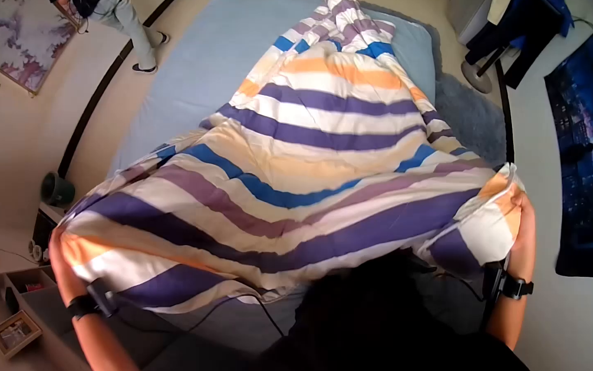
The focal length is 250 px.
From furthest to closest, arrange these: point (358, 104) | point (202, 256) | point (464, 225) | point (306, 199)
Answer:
point (358, 104), point (306, 199), point (202, 256), point (464, 225)

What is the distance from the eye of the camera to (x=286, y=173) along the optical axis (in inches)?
38.10

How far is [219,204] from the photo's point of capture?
2.400 ft

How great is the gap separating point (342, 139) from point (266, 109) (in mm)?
334

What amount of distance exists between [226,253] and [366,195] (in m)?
0.439

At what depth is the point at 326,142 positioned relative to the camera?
101.9cm

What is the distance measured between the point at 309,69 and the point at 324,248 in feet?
2.458

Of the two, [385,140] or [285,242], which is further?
[385,140]

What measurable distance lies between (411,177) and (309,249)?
1.054 ft

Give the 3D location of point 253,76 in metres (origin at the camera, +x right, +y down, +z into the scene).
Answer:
(-0.189, -0.506, 1.080)

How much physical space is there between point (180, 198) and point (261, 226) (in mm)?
302

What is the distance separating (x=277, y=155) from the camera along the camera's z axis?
1.007 meters

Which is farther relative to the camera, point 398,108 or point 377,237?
point 398,108

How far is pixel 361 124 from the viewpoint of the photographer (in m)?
0.993

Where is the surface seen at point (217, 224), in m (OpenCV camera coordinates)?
(-0.232, 0.113, 0.717)

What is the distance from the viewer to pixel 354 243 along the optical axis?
0.541 meters

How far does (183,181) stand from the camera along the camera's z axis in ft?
2.041

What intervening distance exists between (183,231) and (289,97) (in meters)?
0.688

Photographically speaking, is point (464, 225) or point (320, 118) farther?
point (320, 118)

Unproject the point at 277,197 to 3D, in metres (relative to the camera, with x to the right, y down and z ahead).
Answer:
(-0.070, 0.045, 0.947)

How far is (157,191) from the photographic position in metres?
0.537

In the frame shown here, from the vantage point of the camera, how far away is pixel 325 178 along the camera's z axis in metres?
0.945

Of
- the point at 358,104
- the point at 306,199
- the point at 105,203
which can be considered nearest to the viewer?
the point at 105,203
